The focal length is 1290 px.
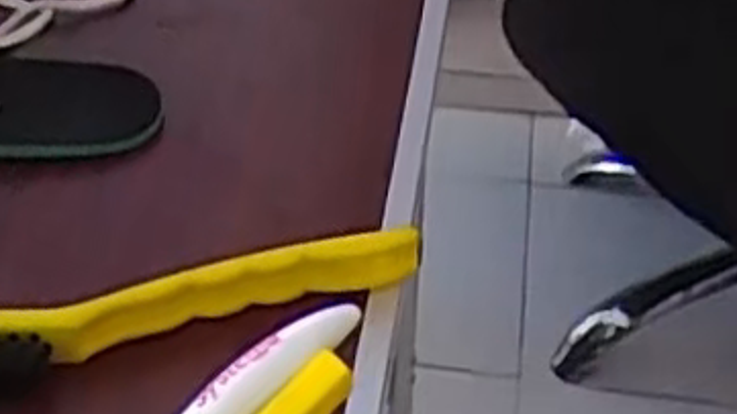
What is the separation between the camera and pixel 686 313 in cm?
120.9

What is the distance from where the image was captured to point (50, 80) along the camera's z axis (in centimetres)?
53.7

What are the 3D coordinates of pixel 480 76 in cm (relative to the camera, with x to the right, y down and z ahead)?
(12.4, -14.5, 143.4)

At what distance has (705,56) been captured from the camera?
1114 millimetres

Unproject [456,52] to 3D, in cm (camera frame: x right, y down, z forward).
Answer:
(9.5, -16.8, 139.8)

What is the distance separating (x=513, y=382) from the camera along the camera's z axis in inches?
47.08

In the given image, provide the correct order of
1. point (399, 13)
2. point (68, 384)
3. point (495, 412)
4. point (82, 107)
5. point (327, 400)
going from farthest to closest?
point (495, 412), point (399, 13), point (82, 107), point (68, 384), point (327, 400)

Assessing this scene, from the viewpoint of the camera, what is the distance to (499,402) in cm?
117.9

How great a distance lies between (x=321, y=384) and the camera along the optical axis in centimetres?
32.1

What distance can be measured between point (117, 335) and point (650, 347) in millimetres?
849

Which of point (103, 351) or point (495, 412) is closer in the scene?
point (103, 351)

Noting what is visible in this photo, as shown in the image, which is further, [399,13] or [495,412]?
[495,412]

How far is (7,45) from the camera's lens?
23.22 inches

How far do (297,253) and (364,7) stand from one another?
0.614 m

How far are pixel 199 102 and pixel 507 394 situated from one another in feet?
2.286

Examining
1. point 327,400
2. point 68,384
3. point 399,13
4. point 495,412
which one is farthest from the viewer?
point 495,412

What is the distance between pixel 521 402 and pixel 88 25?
69.0 centimetres

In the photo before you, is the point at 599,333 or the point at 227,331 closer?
the point at 227,331

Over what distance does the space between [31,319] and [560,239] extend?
103.1 centimetres

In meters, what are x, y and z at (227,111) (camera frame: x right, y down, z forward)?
(-0.062, -0.042, 0.563)

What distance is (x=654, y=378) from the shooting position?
1227mm

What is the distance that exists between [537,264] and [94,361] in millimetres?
1004

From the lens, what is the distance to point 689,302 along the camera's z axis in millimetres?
1206
